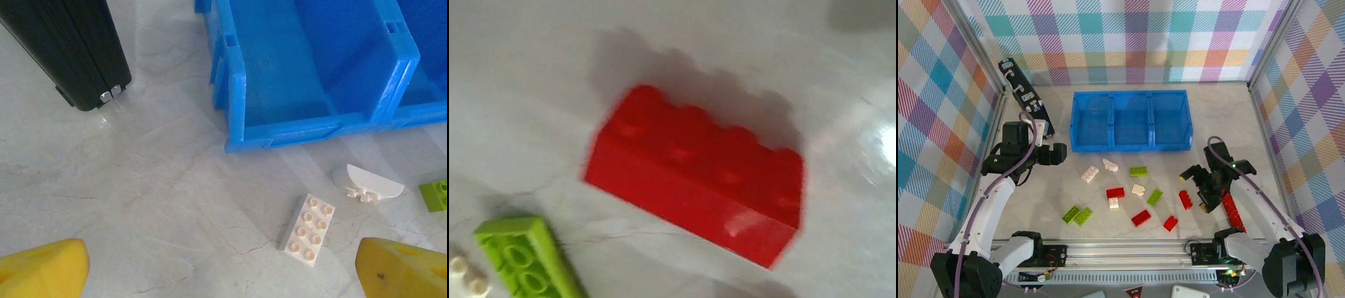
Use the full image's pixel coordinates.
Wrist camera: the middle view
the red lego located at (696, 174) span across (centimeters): 3
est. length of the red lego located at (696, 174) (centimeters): 6
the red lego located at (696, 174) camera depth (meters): 0.13
